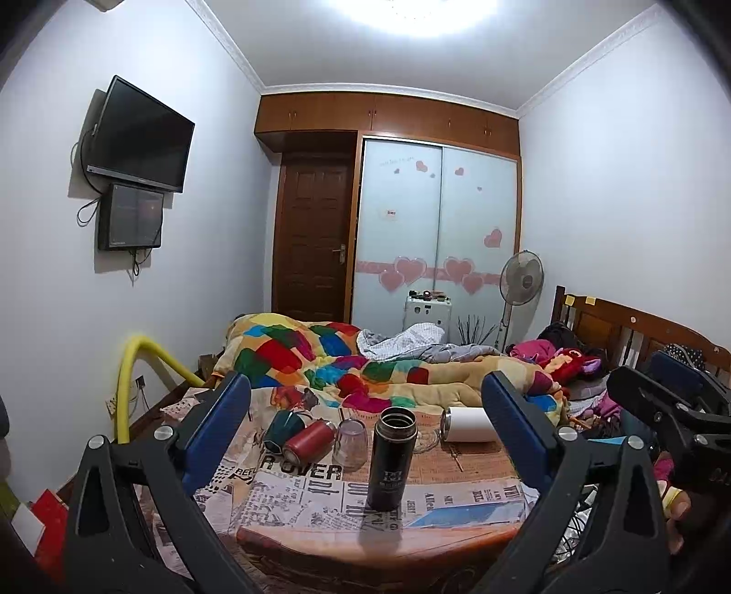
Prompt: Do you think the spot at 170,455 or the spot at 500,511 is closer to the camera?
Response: The spot at 170,455

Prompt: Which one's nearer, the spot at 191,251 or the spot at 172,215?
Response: The spot at 172,215

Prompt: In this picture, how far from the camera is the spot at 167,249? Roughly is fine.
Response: 4 ft

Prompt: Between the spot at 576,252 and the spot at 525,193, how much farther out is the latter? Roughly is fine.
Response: 2 ft

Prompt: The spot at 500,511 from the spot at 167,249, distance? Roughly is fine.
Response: 6 ft

